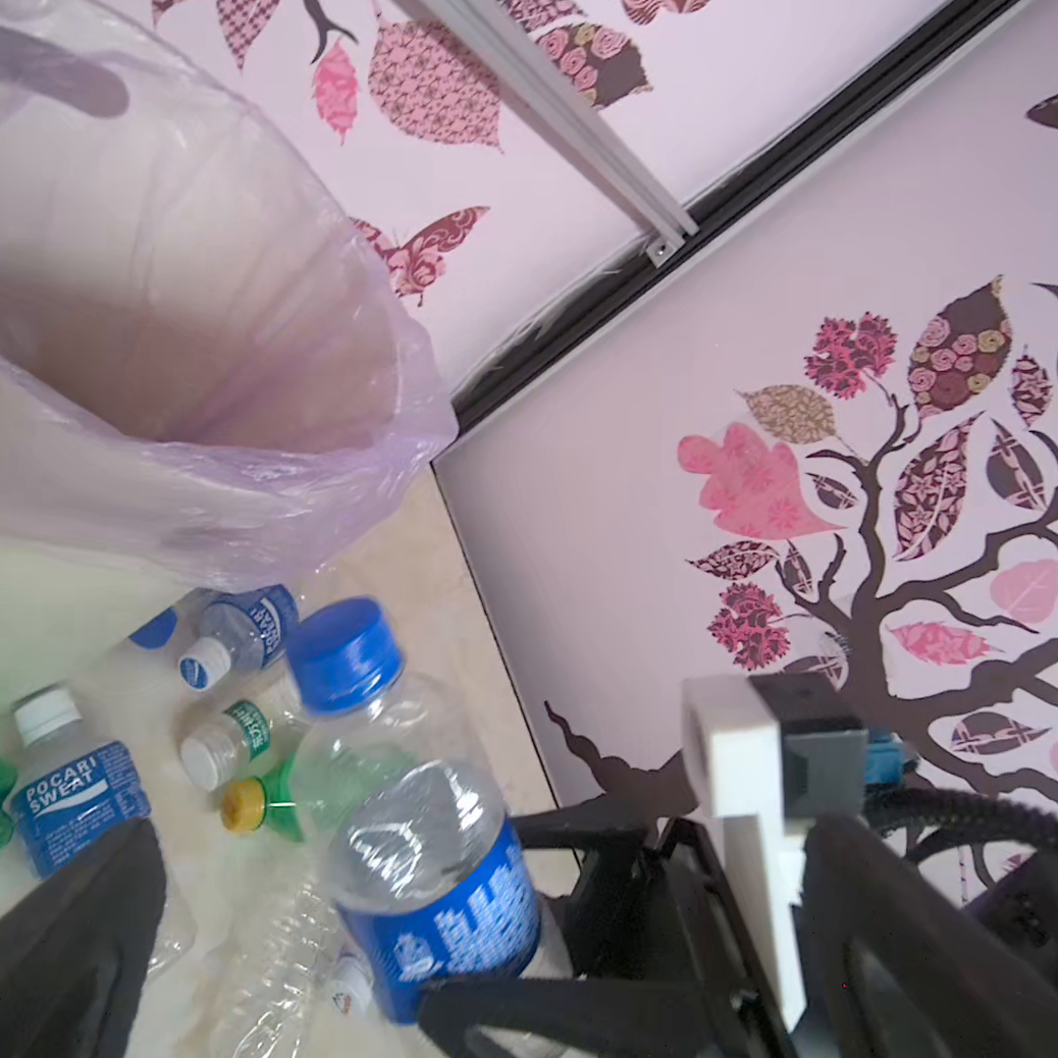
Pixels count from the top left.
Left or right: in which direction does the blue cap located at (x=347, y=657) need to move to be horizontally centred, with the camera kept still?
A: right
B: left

A

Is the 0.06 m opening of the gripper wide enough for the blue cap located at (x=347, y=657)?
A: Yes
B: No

A

